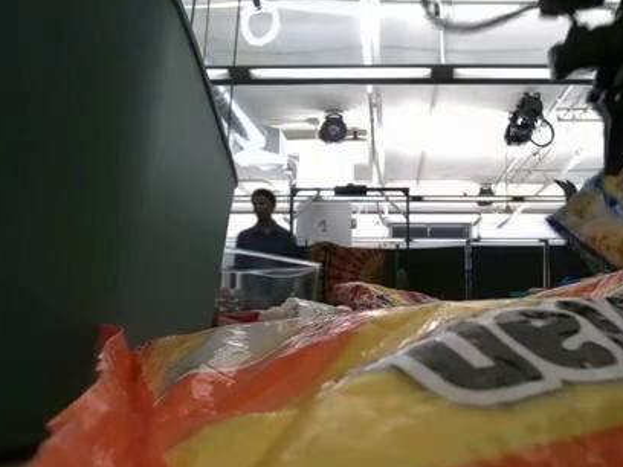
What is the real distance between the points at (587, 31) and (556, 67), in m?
0.041
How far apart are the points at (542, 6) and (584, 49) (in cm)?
8.4
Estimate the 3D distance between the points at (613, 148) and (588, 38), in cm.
10.8
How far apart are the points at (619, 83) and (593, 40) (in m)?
0.068
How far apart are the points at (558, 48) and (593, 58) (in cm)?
3.5
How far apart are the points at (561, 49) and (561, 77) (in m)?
0.026
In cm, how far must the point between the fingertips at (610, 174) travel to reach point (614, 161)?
1.6
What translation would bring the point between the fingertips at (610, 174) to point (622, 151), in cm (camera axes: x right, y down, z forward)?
0.5, -2.0, -1.7
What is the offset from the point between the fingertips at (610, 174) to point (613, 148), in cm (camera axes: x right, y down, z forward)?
-0.4, -2.3, -1.6
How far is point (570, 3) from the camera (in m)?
0.491
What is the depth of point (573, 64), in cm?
47.7
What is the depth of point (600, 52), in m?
0.469
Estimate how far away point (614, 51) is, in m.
0.466
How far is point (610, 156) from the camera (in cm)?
50.3
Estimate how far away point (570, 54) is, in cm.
48.3
